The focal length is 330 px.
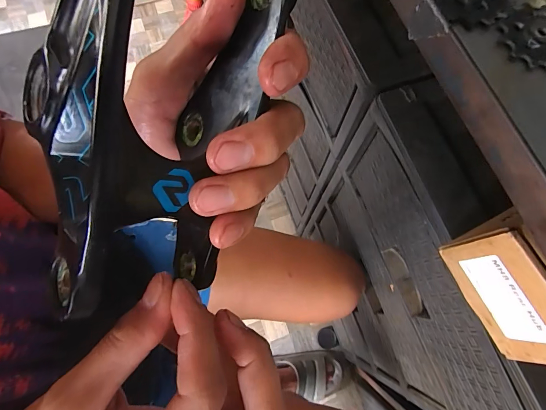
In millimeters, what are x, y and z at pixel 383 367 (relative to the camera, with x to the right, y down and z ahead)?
(205, 300, 613)

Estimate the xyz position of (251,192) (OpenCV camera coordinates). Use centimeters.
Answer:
(-0.9, -0.6, 14.4)

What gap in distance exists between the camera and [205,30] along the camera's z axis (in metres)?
0.154

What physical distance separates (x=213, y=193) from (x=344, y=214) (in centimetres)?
42.1

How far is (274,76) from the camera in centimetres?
13.6

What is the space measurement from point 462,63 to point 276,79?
10.9cm

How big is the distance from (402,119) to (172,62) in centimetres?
22.6

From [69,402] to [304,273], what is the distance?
0.356 metres

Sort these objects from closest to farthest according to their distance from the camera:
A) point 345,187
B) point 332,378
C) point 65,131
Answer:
point 65,131 → point 345,187 → point 332,378

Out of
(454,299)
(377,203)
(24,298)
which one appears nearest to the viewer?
(24,298)

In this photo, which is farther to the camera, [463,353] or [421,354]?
[421,354]

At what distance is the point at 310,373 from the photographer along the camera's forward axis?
2.851 feet

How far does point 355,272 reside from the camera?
1.649 ft

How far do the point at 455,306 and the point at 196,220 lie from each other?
270 mm

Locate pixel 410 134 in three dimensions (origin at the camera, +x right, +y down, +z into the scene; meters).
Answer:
(0.129, -0.067, 0.305)

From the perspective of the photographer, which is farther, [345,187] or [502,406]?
[345,187]

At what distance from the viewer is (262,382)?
0.498 ft

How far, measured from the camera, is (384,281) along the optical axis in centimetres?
45.2

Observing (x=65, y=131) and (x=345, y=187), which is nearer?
(x=65, y=131)

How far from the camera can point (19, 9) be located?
1261 millimetres

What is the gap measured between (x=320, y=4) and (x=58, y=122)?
34.4 cm

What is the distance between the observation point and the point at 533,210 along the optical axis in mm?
160

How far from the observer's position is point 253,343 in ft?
0.513
